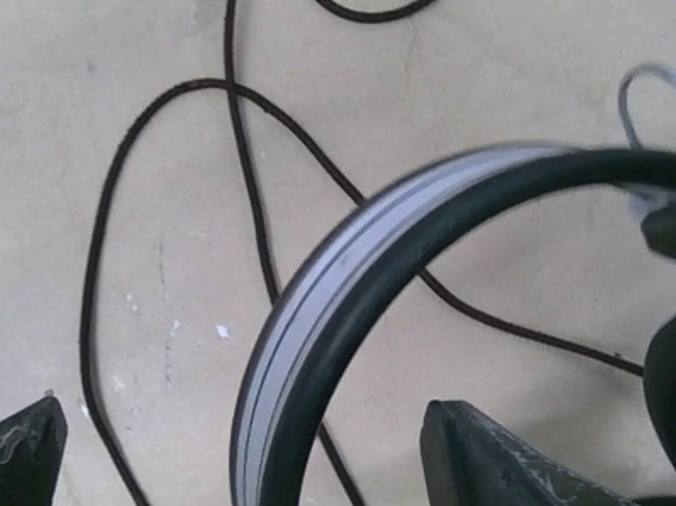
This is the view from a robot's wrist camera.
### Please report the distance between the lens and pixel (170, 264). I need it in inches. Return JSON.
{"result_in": 12.9}

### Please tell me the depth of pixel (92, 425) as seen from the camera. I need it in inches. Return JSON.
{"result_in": 12.6}

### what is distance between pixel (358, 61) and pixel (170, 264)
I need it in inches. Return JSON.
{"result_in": 5.0}

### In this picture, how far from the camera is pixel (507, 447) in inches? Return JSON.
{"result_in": 4.7}

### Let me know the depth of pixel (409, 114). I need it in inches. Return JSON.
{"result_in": 13.2}

